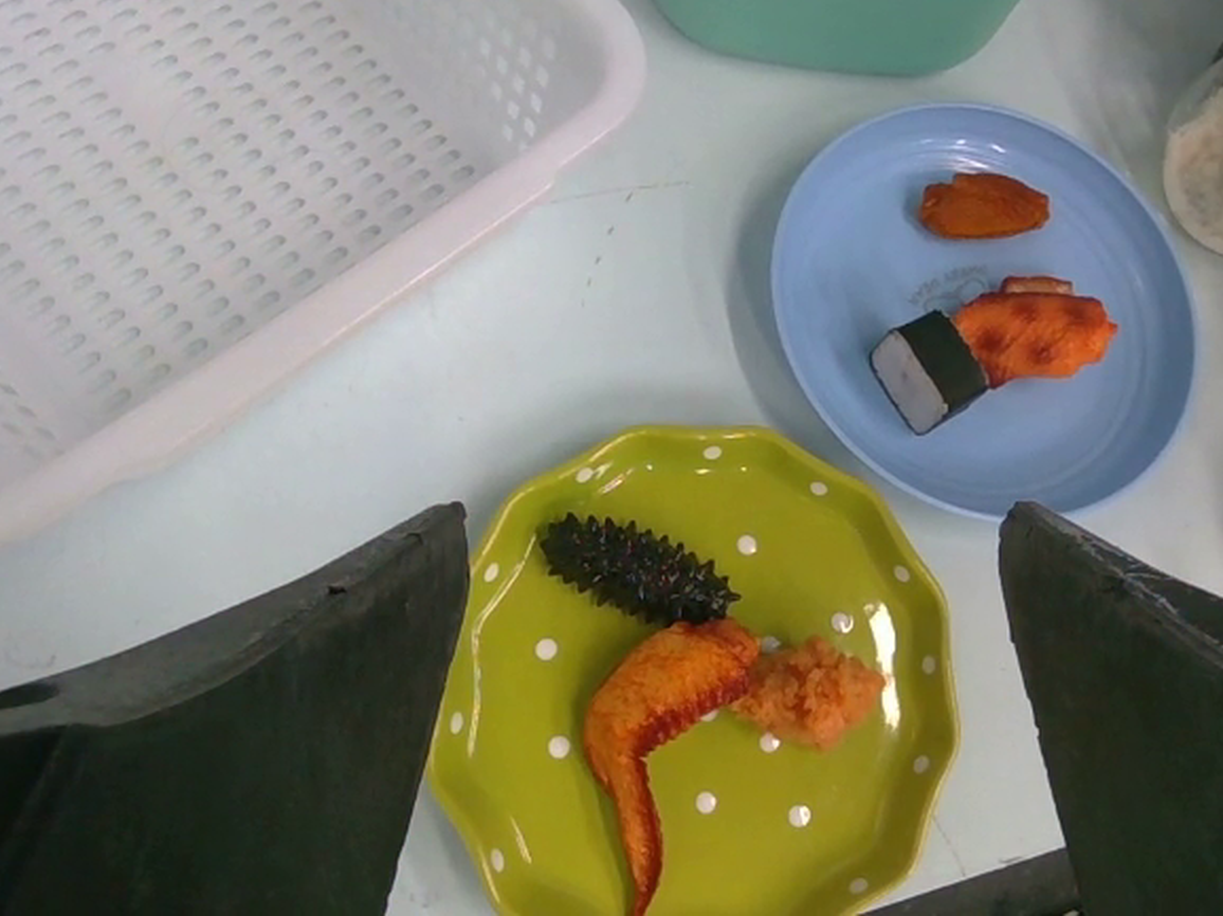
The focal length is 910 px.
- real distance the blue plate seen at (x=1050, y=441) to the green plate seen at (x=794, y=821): 0.19 m
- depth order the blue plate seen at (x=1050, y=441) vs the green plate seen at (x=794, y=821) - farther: the blue plate
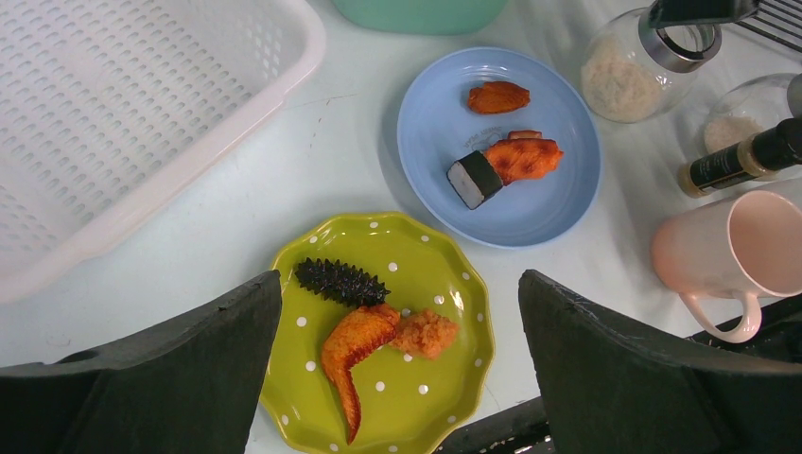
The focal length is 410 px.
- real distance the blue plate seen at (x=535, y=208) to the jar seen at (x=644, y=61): 0.16 m
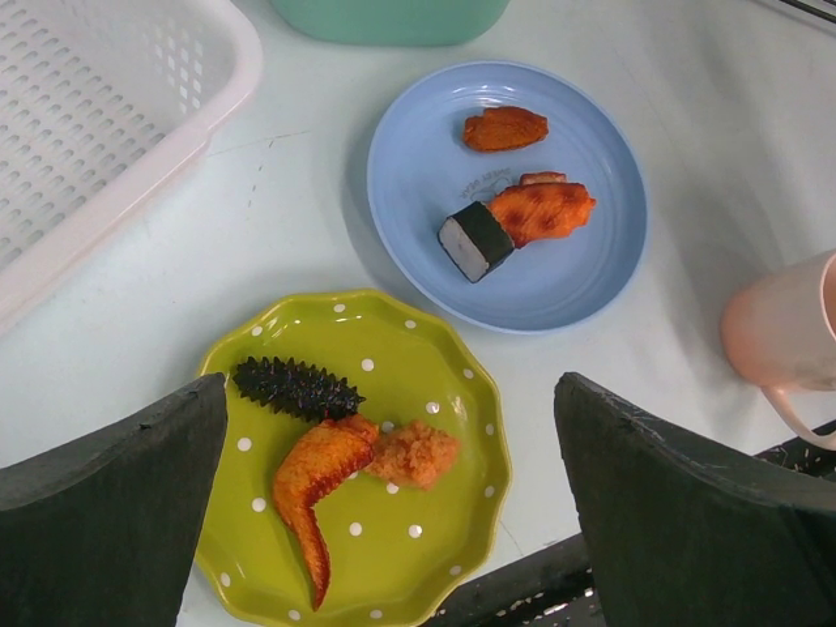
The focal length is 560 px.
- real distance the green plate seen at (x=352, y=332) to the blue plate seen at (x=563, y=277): 0.15 m
